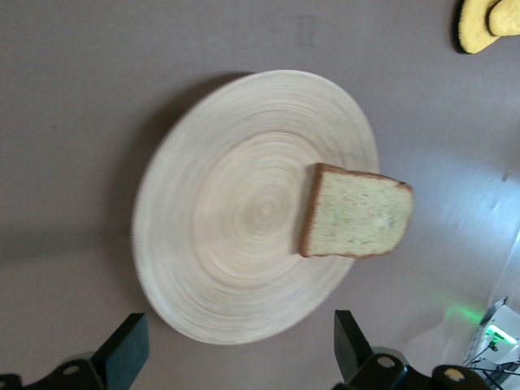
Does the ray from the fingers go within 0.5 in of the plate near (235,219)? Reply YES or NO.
NO.

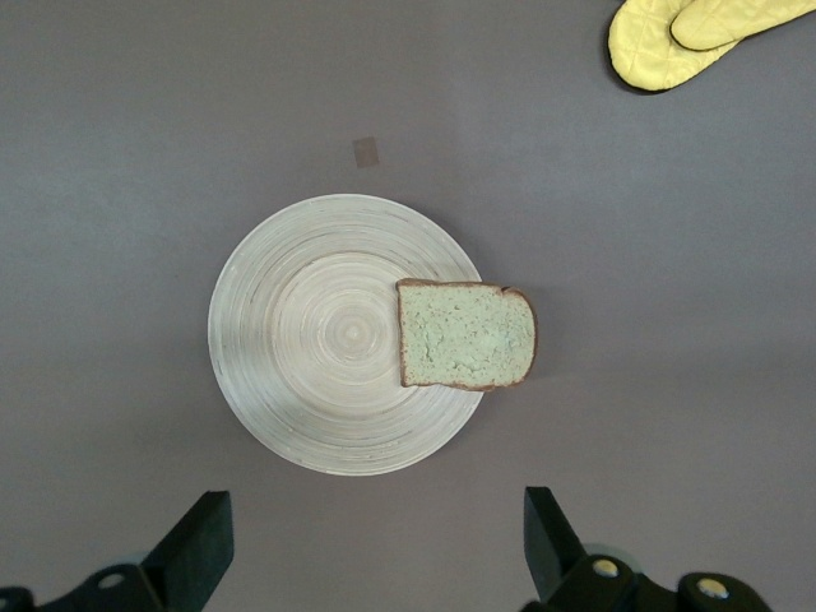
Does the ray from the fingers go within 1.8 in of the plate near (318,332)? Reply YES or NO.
NO.

